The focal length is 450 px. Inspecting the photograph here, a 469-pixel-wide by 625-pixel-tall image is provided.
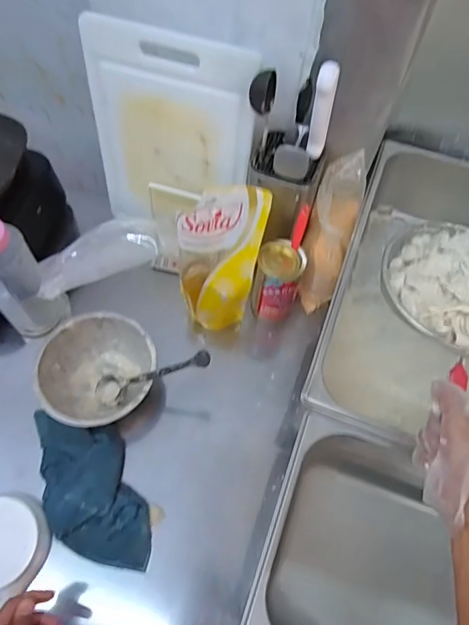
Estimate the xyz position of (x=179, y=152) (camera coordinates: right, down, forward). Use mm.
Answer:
(-86, -248, 700)

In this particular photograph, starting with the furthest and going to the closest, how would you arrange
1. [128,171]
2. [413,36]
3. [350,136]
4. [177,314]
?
1. [177,314]
2. [128,171]
3. [350,136]
4. [413,36]

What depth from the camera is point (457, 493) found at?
1.371ft

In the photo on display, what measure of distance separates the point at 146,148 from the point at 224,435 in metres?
0.469

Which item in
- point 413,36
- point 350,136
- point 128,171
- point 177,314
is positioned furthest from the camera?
point 177,314

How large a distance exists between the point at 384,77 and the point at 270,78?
0.507ft

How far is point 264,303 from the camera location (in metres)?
0.750

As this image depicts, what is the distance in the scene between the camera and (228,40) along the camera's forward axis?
0.602 metres

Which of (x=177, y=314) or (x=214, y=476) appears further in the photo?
(x=177, y=314)

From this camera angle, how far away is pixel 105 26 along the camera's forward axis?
0.579 m

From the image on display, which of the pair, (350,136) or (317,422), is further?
(350,136)

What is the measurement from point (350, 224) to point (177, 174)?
290mm

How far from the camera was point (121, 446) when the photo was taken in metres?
0.656

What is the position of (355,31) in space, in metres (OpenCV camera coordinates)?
(0.143, -0.334, 0.537)

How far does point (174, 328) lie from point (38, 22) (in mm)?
638

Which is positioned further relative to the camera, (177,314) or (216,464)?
(177,314)

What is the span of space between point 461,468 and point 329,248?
352 millimetres

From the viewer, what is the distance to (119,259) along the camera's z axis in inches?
27.43

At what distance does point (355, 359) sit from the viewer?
2.483ft

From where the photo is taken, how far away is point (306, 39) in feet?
1.912

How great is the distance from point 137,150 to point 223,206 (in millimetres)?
194

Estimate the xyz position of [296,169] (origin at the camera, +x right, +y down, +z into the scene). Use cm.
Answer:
(8.4, -19.2, 60.5)

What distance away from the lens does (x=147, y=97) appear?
64.0 centimetres
